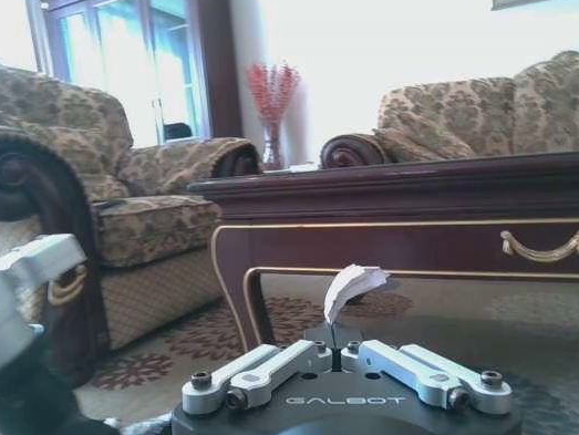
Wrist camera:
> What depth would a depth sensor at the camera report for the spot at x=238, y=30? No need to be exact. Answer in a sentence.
From the lens, the spot at x=238, y=30 is about 3.2 m away.
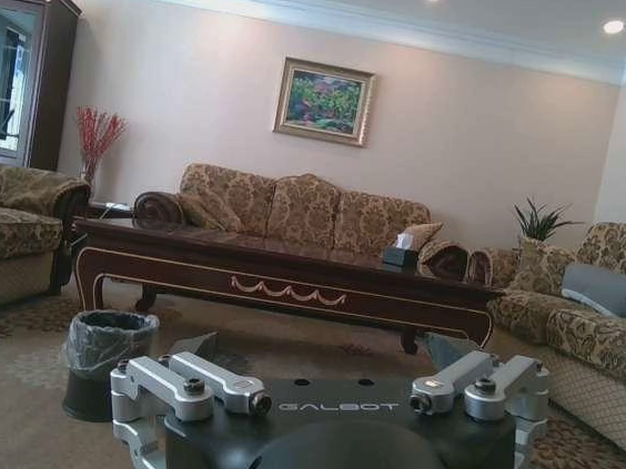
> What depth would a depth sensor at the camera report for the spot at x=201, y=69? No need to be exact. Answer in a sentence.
From the lens, the spot at x=201, y=69 is about 3.6 m away.
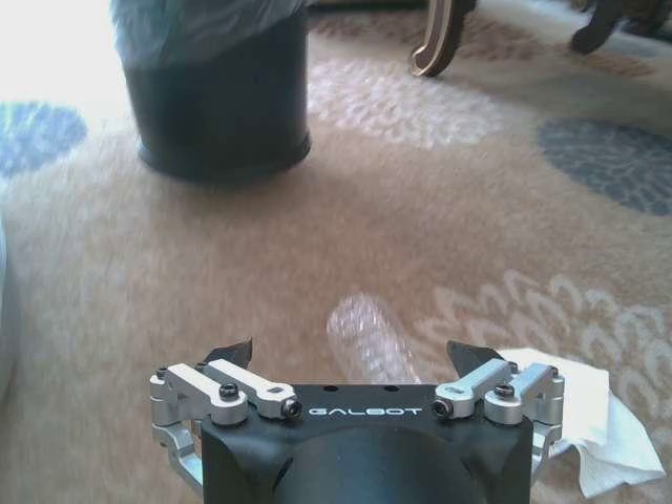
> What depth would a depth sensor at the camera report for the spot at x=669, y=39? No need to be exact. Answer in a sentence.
From the lens, the spot at x=669, y=39 is about 1.5 m away.
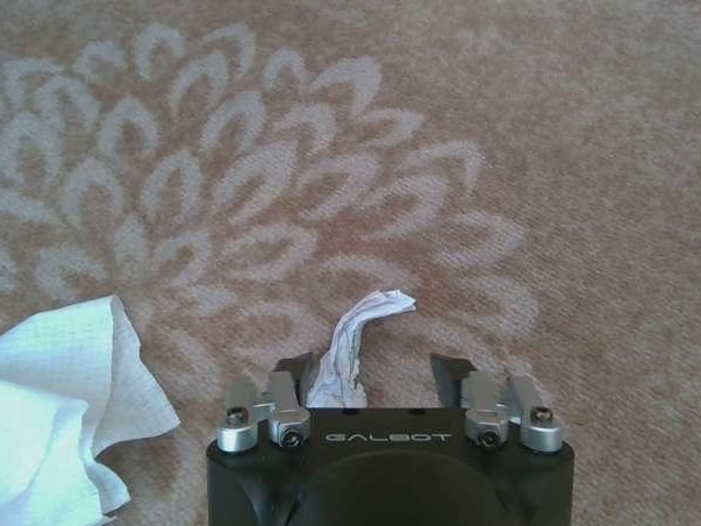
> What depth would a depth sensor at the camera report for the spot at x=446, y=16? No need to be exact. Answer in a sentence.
From the lens, the spot at x=446, y=16 is about 0.3 m away.
